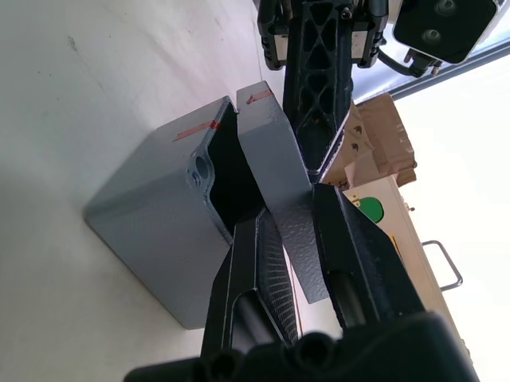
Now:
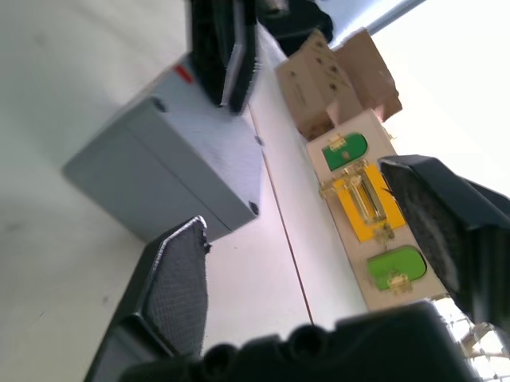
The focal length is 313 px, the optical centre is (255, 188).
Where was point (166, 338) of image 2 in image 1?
on the gripper
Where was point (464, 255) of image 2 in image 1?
on the gripper
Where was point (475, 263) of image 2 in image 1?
on the gripper
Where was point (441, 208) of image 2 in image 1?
on the gripper
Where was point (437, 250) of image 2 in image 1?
on the gripper
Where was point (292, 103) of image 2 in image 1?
hidden
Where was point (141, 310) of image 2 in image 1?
on the gripper
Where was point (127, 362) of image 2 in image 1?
on the gripper
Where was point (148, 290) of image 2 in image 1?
on the gripper
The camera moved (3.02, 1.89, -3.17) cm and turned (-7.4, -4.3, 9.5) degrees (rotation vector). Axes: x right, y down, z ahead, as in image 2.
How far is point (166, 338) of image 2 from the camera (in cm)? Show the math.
Same point in image 1: it moves with the camera, so can't triangulate
Depth by eye ≈ 6.7 cm
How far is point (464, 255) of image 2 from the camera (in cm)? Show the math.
Same point in image 1: it moves with the camera, so can't triangulate
Depth by eye ≈ 6.2 cm
